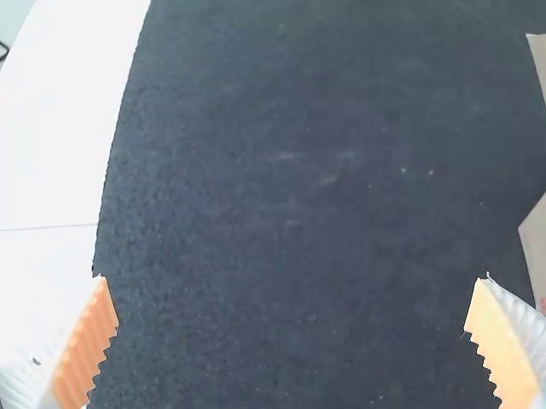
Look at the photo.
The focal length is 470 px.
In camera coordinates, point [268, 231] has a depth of 40.2 cm.
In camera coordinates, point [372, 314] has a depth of 36.6 cm.
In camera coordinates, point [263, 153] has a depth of 43.6 cm.
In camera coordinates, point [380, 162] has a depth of 42.5 cm.
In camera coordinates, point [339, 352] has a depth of 35.5 cm.
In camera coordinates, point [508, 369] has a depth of 9.7 cm.
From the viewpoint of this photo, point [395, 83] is 46.5 cm away.
